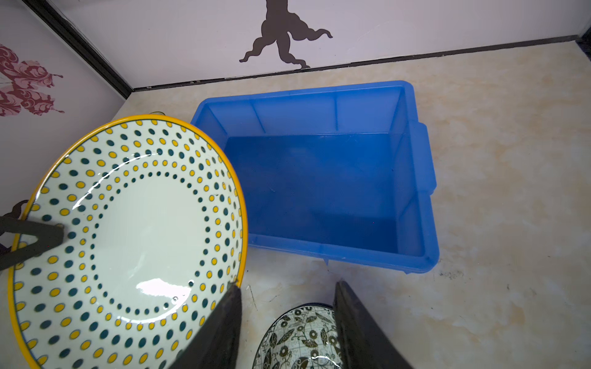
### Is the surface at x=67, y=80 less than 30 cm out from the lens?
no

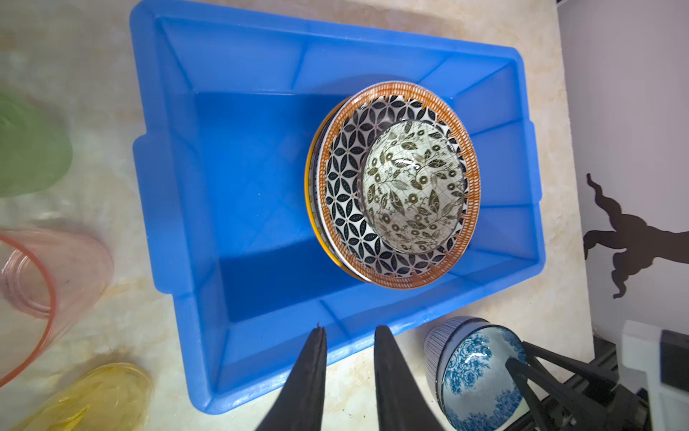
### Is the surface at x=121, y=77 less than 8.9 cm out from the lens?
no

